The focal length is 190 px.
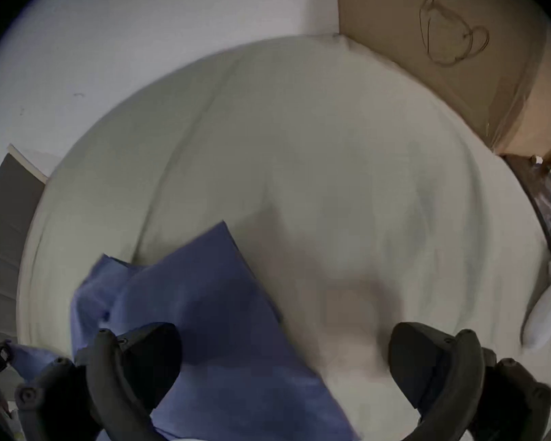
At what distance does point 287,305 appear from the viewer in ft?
0.305

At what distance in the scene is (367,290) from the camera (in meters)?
0.088

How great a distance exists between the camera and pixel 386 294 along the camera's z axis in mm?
85

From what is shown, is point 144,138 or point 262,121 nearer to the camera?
point 262,121

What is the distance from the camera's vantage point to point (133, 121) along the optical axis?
0.272m

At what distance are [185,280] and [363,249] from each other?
0.107 metres

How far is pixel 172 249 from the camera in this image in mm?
122

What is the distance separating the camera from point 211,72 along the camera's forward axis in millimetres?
289

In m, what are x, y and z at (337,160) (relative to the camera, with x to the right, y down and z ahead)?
(0.044, -0.044, 0.130)

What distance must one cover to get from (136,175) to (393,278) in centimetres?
24.8

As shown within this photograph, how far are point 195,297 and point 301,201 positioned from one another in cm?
8.7

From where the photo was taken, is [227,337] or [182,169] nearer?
[227,337]

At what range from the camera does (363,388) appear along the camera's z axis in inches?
2.53

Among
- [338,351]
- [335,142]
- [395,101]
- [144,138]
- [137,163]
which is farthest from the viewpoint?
[144,138]

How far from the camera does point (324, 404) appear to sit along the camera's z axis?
2.50 inches

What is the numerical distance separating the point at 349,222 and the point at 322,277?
36 millimetres

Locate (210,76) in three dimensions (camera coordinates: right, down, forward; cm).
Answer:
(-11.8, -25.9, 27.5)

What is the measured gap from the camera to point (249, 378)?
7.6 centimetres

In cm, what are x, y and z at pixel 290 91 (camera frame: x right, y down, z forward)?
(1.5, -14.8, 19.0)

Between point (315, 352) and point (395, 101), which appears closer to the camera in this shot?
point (315, 352)

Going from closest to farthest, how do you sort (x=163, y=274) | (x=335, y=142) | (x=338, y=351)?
(x=338, y=351), (x=163, y=274), (x=335, y=142)

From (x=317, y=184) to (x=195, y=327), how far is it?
0.380ft

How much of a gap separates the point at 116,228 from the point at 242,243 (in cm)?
14.1
